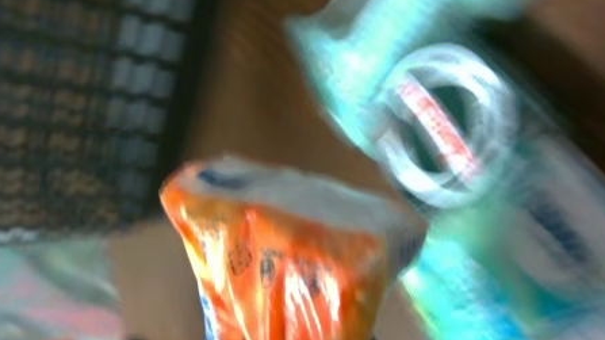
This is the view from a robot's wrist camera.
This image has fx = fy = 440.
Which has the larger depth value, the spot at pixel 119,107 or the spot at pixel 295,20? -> The spot at pixel 119,107.
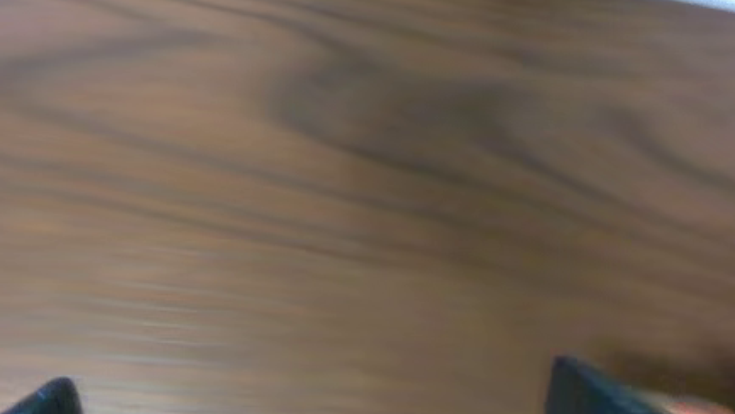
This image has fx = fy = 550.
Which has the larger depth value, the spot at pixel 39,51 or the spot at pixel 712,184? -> The spot at pixel 712,184.
